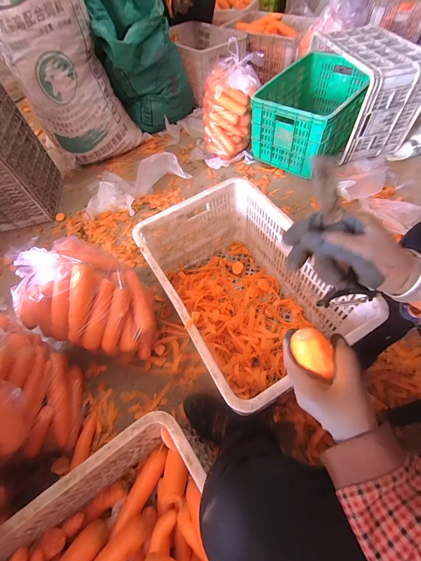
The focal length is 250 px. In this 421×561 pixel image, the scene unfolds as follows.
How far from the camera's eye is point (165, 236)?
29.08 inches

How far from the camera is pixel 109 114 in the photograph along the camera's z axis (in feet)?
3.76

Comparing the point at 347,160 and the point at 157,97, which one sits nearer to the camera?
the point at 347,160

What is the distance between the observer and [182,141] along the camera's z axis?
4.331 feet

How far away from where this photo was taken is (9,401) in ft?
1.46

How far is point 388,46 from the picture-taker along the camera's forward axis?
0.97 meters

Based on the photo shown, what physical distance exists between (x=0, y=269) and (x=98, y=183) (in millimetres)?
499

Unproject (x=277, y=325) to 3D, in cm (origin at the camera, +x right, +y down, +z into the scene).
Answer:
(19.6, 13.1, 73.7)

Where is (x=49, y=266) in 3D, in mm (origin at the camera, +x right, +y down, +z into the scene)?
(-402, -36, 628)

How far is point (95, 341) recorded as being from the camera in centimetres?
65.2

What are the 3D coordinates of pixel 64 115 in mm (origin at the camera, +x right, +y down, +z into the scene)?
(-610, -693, 1055)

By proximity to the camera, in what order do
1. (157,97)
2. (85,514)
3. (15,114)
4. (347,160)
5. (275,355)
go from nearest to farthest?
(85,514)
(275,355)
(15,114)
(347,160)
(157,97)

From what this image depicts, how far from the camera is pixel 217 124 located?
1.10 meters

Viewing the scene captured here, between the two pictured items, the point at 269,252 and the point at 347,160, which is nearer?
the point at 269,252

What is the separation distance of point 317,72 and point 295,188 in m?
0.62

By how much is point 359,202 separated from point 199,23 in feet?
4.86

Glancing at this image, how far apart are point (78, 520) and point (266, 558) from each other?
48.0 centimetres

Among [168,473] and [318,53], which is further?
[318,53]

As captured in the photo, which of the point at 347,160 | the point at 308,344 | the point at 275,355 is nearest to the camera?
the point at 308,344

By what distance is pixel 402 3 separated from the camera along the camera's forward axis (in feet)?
4.95

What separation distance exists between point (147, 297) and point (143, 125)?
1.08 meters

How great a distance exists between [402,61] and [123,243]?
4.001ft

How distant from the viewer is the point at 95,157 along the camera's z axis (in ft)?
3.99
